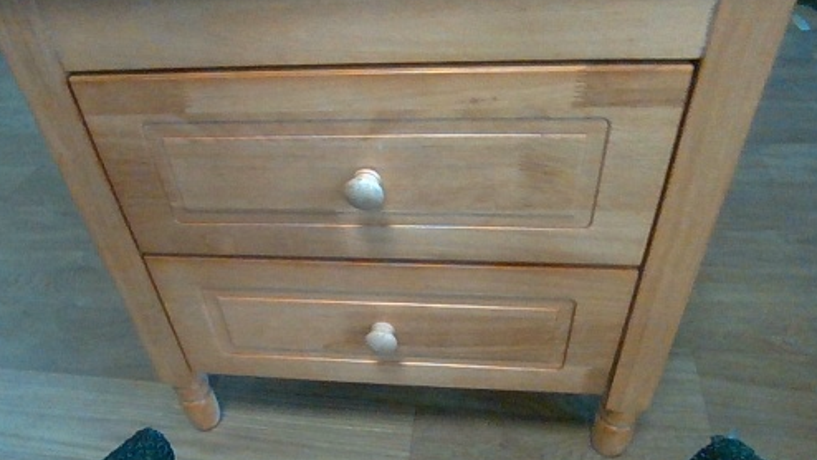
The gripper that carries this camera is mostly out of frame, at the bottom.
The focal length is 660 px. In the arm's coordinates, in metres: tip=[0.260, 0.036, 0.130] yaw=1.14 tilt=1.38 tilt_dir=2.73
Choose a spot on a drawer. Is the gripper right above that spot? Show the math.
Drawer: pixel (500, 328)
Spot straight below the gripper: below the picture
Gap right in the picture ≈ 0.071 m
Gap up in the picture ≈ 0.320 m
Picture right, in the arm's axes = (cos(yaw), sin(yaw)) = (cos(1.14), sin(1.14)) = (0.418, 0.909)
Picture up, in the arm's axes = (-sin(yaw), cos(yaw)) = (-0.909, 0.418)
Move = gap right × picture right + gap up × picture up = 0.071 × (0.418, 0.909) + 0.320 × (-0.909, 0.418) = (-0.261, 0.198) m
New position = tip + move = (0.260, 0.036) + (-0.261, 0.198) = (-0.001, 0.234) m
Length of the move = √((-0.261)² + 0.198²) = 0.328 m
Lined up (within 0.02 m)? 0.328 ≥ 0.02, so no
